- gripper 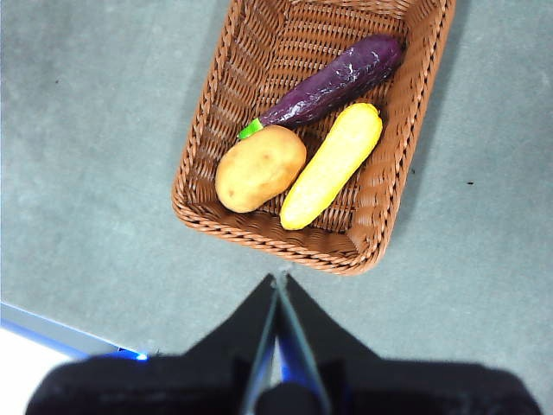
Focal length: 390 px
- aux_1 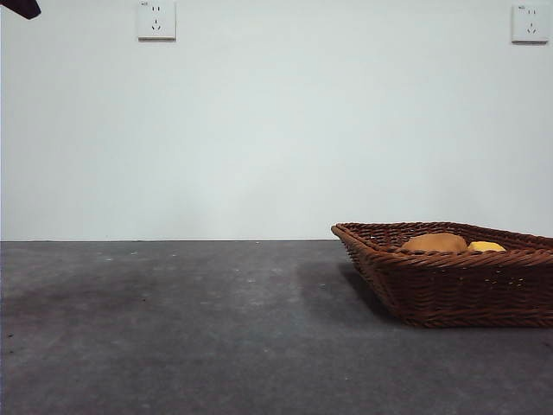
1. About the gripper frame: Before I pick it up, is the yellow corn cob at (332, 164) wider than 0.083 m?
No.
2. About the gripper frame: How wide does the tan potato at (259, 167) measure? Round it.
0.06 m.
